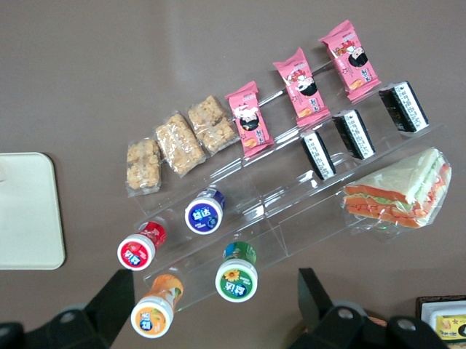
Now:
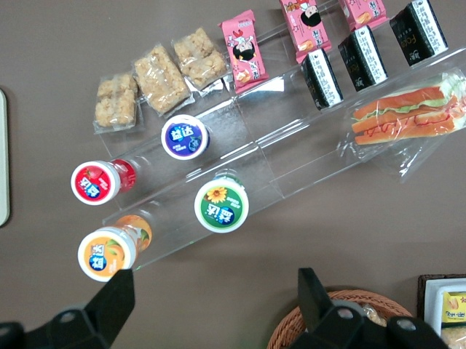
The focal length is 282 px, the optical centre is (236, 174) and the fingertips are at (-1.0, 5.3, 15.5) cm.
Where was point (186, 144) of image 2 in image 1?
[205, 222]
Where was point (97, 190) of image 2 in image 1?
[138, 259]
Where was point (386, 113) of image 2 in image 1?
[369, 198]
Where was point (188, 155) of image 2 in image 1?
[208, 231]
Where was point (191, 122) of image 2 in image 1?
[208, 202]
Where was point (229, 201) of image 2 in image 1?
[242, 280]
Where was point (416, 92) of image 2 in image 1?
[389, 192]
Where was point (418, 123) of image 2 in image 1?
[393, 213]
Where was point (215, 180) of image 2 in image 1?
[229, 263]
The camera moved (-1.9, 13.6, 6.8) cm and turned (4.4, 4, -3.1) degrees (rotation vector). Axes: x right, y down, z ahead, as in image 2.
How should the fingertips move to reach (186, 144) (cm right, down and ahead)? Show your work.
In image 1: (205, 222)
Lens distortion: small
Without the rotation = (205, 222) rotated by (-4.4, -4, 3.1) degrees = (181, 243)
Shift in y = 243 - 144 = 99 px
Pixels from centre = 243 - 174 = 69 px
Depth = (focal length * move down - pixels from centre * move ahead) / shift = (282 * 13.6 - 69 * 6.8) / 99 = (3835.2 - 469.2) / 99 = 3366 / 99 = 34.0 cm
Right of the camera = (x - centre x) * depth / focal length = (186 - 236) * 34.0 / 282 = -6.0 cm
Down from the camera = (y - centre y) * depth / focal length = (144 - 174) * 34.0 / 282 = -3.6 cm
Offset = (right, down, depth) - fingertips = (-6.0, -3.6, 34.0) - (-1.0, 5.3, 15.5) = (-5.0, -8.9, 18.5) cm
Would closing now pinch that exact spot? no
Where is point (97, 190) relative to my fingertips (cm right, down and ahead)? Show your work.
In image 1: (138, 259)
Lens distortion: small
Without the rotation = (138, 259) rotated by (-4.4, -4, 3.1) degrees = (107, 280)
Shift in y = 280 - 190 = 90 px
Pixels from centre = 280 - 174 = 106 px
Depth = (focal length * move down - pixels from centre * move ahead) / shift = (282 * 13.6 - 106 * 6.8) / 90 = (3835.2 - 720.8) / 90 = 3114.4 / 90 = 34.6 cm
Right of the camera ≈ -17.3 cm
Down from the camera ≈ 1.9 cm
Offset = (right, down, depth) - fingertips = (-17.3, 1.9, 34.6) - (-1.0, 5.3, 15.5) = (-16.3, -3.4, 19.1) cm
Would closing now pinch that exact spot? no
